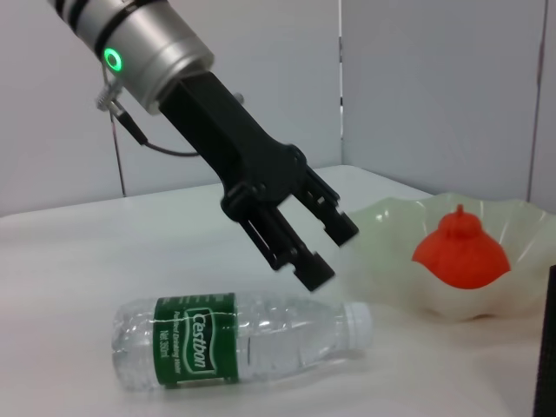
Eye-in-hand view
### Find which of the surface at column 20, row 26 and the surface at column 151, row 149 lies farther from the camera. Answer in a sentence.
Out of the surface at column 20, row 26 and the surface at column 151, row 149, the one further from the camera is the surface at column 151, row 149.

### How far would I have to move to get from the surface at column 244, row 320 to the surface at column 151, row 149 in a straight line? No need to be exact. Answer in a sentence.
Going straight from the surface at column 244, row 320 to the surface at column 151, row 149 covers 563 mm.

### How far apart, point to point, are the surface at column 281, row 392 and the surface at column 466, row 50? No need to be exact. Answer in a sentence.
Taking depth into account, the surface at column 281, row 392 and the surface at column 466, row 50 are 527 mm apart.

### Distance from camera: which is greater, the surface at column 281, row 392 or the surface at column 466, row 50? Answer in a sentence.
Between the surface at column 281, row 392 and the surface at column 466, row 50, the one lying at greater depth is the surface at column 466, row 50.

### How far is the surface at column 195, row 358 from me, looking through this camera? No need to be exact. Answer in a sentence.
From the viewpoint of this photo, the surface at column 195, row 358 is 342 mm away.

